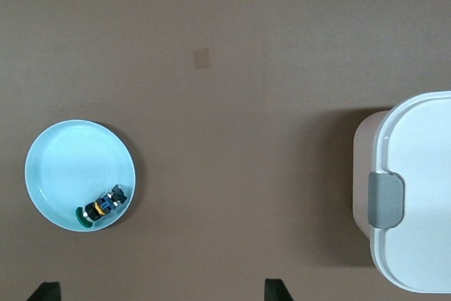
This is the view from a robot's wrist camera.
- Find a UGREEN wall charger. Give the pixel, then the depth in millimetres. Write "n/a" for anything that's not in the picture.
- n/a
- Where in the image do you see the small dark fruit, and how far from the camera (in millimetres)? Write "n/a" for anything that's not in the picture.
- n/a
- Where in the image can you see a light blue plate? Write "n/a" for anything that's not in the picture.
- column 69, row 158
